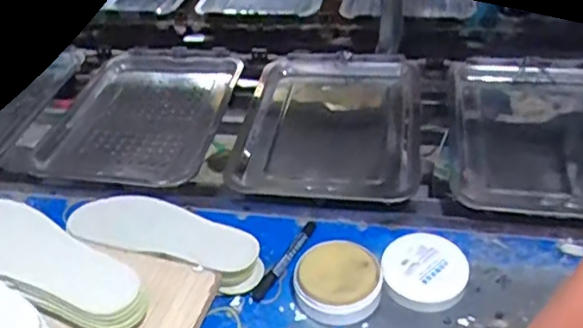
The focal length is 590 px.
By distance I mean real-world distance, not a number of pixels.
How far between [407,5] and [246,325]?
100.6 centimetres

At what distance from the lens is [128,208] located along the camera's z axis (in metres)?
0.814

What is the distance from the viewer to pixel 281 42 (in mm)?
1320

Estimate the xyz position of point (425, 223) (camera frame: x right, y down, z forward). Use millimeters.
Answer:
(189, 84, 832)

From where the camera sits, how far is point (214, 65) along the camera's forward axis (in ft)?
3.737

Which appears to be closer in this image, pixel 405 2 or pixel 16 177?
pixel 16 177

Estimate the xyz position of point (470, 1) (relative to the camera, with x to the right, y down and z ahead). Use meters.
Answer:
(0.416, -0.378, 1.376)

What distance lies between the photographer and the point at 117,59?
3.800 ft

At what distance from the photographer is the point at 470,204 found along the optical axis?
2.572 feet

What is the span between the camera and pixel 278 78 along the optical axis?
42.61 inches

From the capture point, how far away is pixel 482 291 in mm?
739

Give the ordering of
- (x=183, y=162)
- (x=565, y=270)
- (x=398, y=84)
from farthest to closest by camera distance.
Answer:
(x=398, y=84)
(x=183, y=162)
(x=565, y=270)

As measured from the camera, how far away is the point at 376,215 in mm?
837

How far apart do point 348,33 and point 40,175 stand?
71.4 cm

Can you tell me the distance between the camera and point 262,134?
1.002 meters

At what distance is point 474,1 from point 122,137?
0.864m

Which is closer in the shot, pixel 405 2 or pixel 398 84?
pixel 398 84

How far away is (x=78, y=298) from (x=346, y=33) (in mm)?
871

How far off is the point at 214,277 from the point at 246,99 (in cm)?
47.3

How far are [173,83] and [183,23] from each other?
26.0 centimetres

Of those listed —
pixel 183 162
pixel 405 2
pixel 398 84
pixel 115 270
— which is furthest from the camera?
pixel 405 2

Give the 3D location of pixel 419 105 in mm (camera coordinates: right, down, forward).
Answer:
(245, -111, 1131)

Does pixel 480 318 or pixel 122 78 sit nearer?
pixel 480 318
